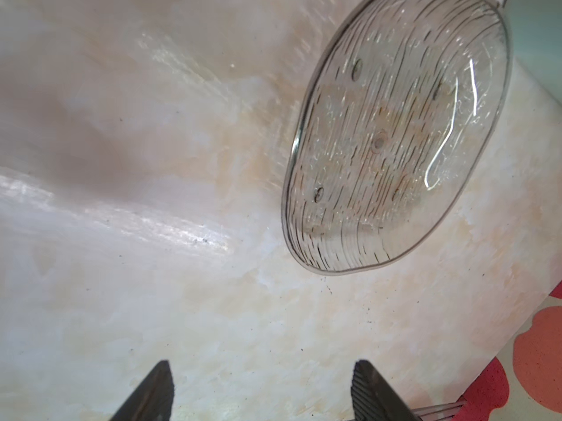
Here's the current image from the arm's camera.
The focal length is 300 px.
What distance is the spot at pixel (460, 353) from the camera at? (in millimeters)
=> 482 mm
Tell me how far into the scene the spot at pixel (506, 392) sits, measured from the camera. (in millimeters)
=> 641 mm
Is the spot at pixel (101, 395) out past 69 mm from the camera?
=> yes
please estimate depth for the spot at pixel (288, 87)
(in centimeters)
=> 13.3 cm
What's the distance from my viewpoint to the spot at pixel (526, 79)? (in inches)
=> 8.8 in
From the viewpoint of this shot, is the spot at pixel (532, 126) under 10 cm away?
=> no
